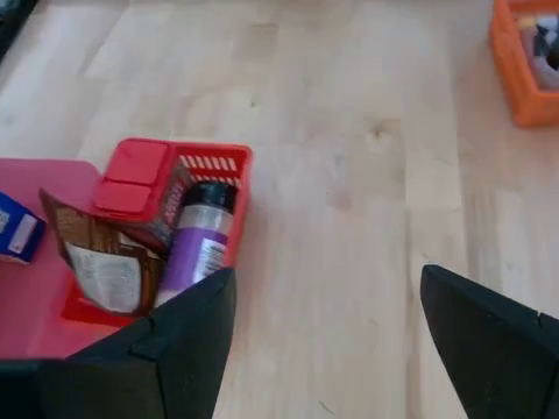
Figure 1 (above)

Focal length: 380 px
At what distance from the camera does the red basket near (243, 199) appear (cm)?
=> around 28.0cm
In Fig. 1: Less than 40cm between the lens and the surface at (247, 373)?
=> yes
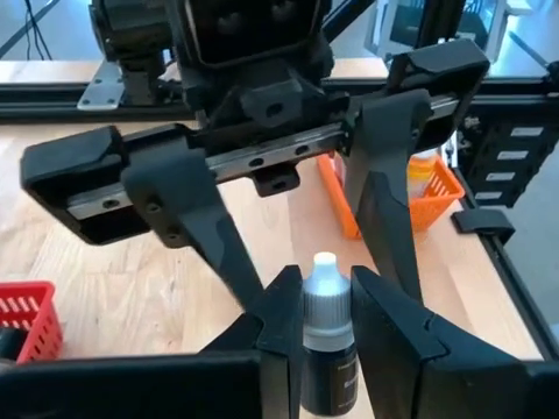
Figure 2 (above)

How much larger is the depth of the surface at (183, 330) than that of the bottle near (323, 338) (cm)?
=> around 19.9cm
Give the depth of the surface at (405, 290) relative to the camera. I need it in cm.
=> around 12.8cm
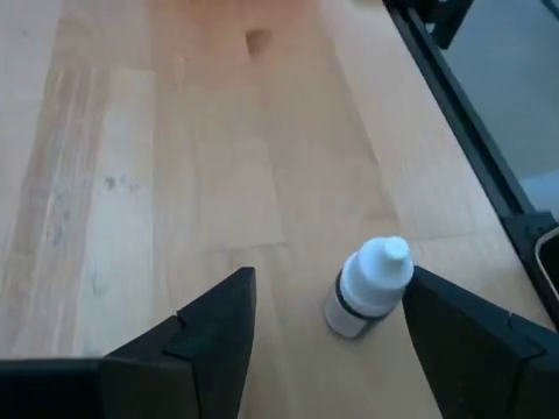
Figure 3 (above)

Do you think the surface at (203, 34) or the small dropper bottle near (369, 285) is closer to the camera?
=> the small dropper bottle near (369, 285)
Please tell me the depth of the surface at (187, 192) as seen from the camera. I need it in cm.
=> around 14.9cm
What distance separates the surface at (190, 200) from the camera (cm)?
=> around 14.7cm
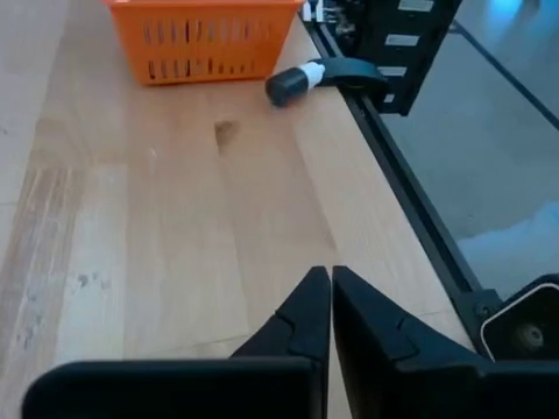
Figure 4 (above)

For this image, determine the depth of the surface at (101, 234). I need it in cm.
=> around 17.0cm
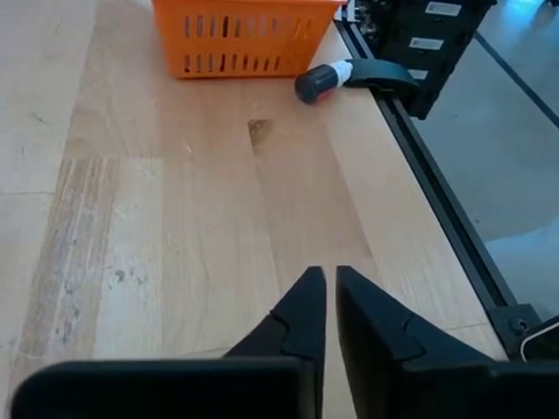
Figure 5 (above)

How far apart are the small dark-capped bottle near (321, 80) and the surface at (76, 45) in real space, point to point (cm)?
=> around 16.1cm
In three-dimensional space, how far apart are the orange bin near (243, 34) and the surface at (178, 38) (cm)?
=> around 3.6cm
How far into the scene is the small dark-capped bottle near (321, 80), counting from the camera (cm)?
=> around 23.8cm
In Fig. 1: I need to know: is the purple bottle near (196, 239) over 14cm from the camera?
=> yes
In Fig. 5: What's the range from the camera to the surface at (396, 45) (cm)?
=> around 47.2cm
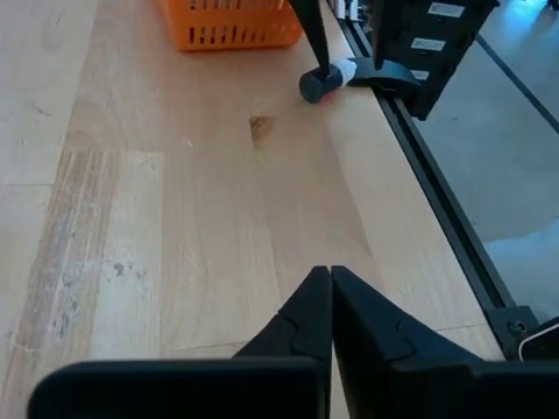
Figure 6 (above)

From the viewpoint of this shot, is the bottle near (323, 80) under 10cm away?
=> no
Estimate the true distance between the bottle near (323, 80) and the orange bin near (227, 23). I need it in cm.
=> around 7.4cm
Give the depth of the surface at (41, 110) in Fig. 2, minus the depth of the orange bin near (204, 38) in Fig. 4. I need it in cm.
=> 26.5cm
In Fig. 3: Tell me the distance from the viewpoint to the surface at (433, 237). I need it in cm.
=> around 14.7cm
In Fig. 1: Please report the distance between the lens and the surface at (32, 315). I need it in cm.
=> around 32.3cm
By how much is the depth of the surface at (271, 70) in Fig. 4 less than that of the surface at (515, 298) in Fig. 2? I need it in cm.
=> 6.4cm
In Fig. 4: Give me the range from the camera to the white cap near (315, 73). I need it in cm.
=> around 25.8cm
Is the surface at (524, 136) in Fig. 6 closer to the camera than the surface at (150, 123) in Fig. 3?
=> no
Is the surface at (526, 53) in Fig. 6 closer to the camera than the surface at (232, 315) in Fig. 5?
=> no
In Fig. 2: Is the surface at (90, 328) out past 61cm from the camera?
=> no
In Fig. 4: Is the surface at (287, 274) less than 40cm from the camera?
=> yes
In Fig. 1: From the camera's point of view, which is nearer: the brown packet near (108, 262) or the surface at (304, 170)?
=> the brown packet near (108, 262)
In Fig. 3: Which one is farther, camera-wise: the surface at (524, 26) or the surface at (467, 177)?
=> the surface at (524, 26)
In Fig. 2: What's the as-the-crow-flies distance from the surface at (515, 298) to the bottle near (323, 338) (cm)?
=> around 29.9cm
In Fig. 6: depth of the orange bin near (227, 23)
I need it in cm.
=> around 24.6cm
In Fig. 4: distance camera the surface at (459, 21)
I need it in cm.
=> around 257.5cm
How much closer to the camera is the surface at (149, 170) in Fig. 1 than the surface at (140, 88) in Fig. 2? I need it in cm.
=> 21.6cm
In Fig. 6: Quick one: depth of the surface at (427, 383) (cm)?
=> around 4.5cm
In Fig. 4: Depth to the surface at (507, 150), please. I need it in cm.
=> around 166.3cm
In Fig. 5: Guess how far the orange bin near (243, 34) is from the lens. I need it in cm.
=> around 21.7cm
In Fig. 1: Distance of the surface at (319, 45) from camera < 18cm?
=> no
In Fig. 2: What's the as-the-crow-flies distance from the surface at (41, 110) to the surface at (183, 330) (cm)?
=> around 36.9cm
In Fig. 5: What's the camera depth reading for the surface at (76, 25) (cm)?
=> around 26.2cm
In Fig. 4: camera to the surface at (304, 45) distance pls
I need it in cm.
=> around 30.7cm
